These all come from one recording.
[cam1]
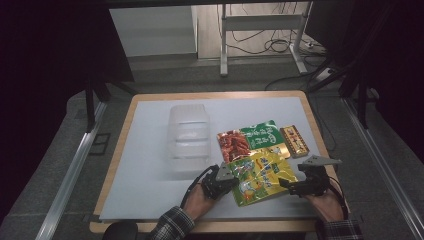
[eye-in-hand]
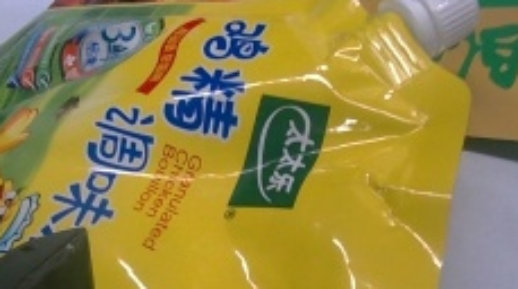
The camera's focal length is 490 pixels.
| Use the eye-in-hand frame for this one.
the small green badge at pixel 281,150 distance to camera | 13.3 centimeters |
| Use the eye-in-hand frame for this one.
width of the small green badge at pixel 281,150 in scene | 1.8 centimeters |
